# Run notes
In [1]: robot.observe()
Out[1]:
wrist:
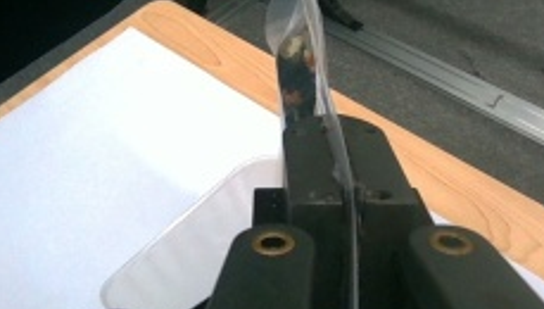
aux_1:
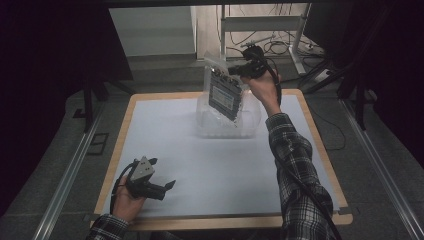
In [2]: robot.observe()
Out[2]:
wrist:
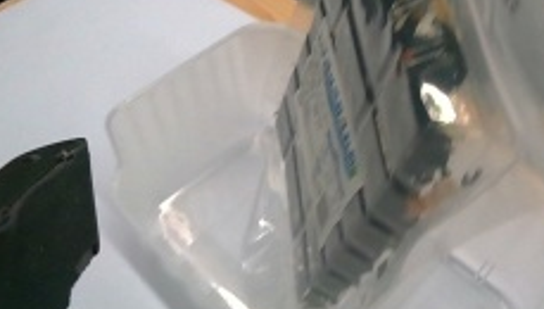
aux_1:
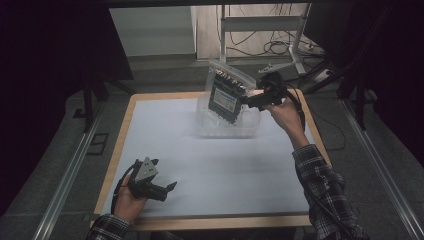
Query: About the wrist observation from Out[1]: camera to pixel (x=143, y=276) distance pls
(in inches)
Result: 11.2 inches from the camera.
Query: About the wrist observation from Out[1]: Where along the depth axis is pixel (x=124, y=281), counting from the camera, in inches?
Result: Somewhere near 10.8 inches.
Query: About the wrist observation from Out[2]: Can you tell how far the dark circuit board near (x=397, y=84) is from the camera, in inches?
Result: Roughly 6.7 inches from the viewpoint.
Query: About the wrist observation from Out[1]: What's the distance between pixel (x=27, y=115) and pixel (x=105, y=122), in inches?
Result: 3.2 inches
